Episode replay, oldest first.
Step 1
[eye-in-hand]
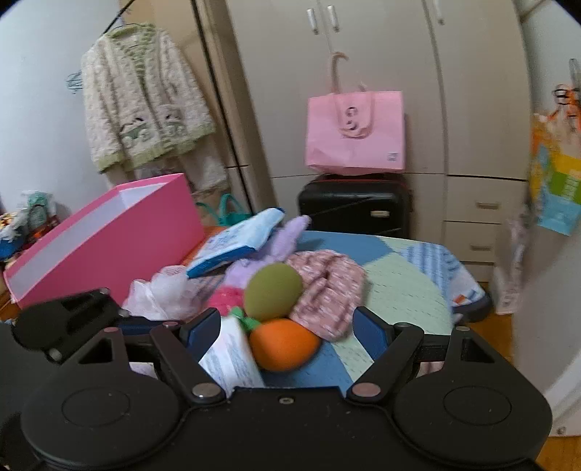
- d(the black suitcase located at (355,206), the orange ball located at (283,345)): 669 mm
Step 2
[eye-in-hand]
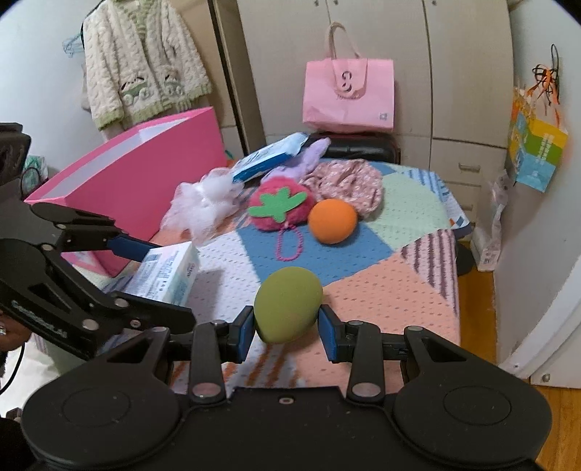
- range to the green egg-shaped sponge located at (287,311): 136 mm
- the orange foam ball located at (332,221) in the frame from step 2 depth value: 233 mm
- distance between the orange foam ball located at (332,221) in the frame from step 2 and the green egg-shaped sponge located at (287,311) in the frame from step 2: 119 mm
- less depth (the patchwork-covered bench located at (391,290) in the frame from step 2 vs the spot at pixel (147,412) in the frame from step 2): the spot at pixel (147,412) in the frame from step 2
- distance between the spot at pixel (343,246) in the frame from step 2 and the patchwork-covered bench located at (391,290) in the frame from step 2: 65 mm
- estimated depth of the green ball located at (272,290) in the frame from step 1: 196 mm
